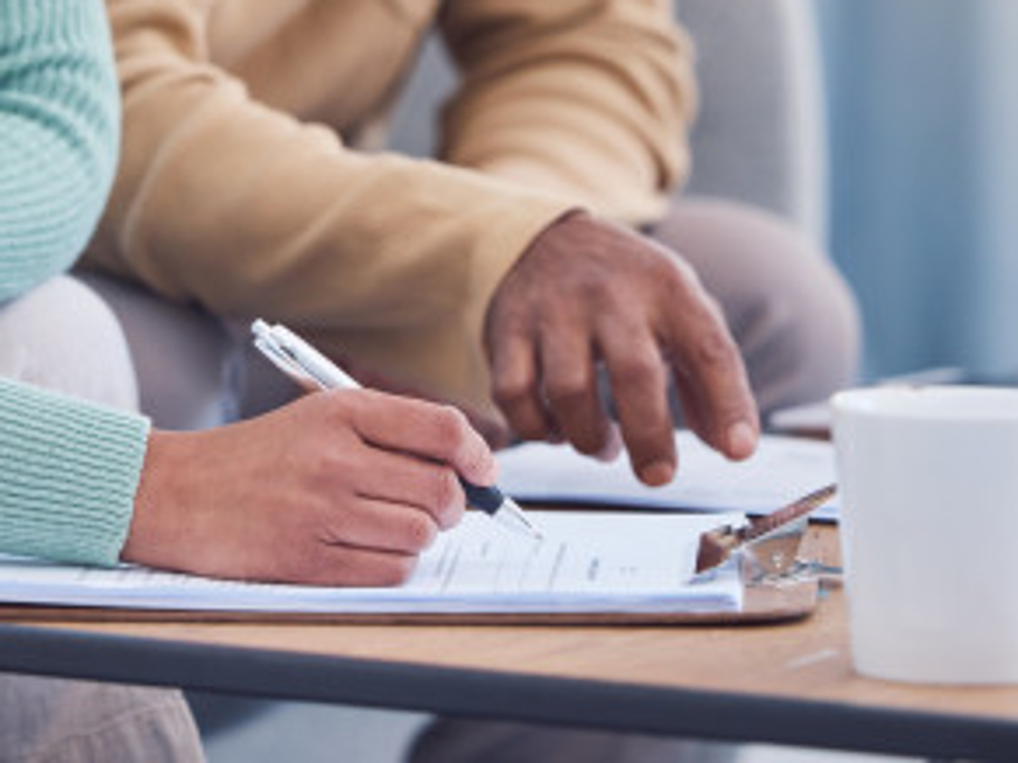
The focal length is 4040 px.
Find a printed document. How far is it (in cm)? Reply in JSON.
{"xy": [442, 575], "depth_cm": 137.6}
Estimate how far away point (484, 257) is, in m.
1.781
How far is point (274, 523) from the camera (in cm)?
139.1
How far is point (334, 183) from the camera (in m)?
1.910
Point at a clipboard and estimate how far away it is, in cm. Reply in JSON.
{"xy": [659, 617], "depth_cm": 132.0}
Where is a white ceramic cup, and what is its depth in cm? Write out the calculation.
Position in the image: (963, 530)
Edge pixels: (960, 684), (967, 390)
Span in the image = √((967 − 960)² + (684 − 390)²) = 294 px
Actual span ≈ 9.0 cm
Distance from the camera = focal length × actual span / span in the image = 4040 × 9.0 / 294 = 123.7 cm
